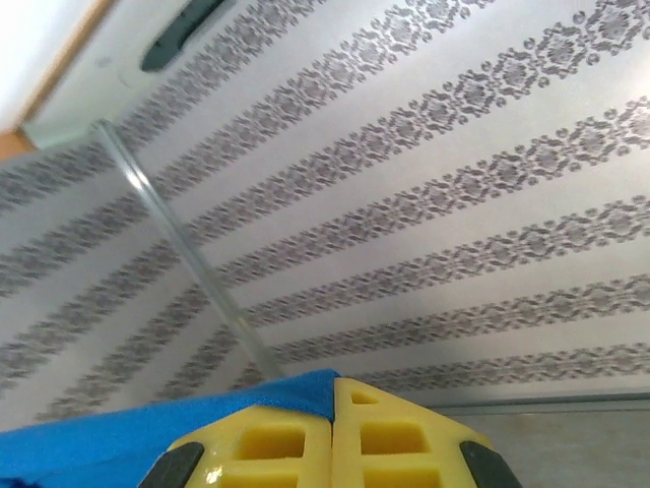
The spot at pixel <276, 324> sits 1.054 m from the camera.
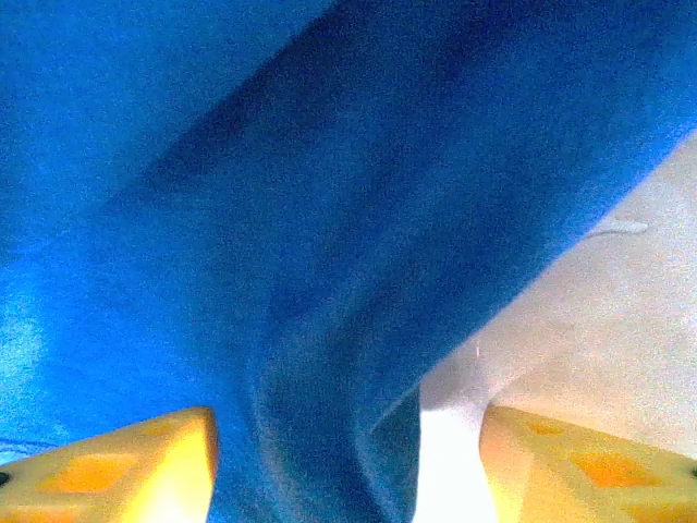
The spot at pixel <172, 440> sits 0.074 m from the camera.
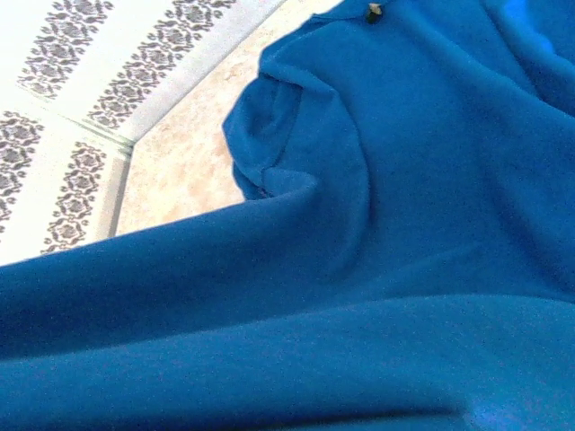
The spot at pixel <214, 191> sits 0.489 m from the camera.
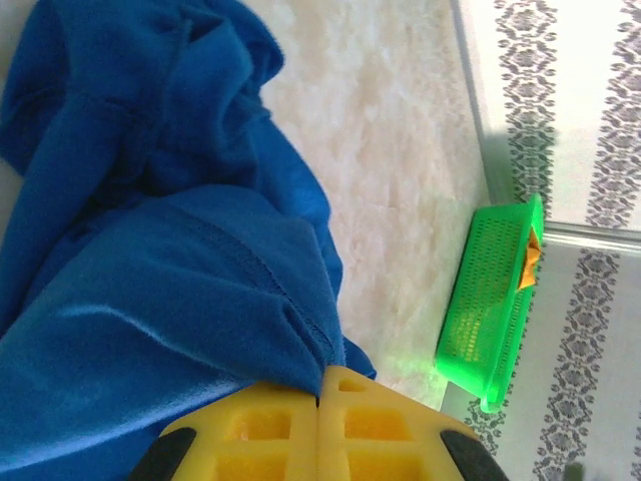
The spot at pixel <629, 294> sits 0.765 m from the camera.
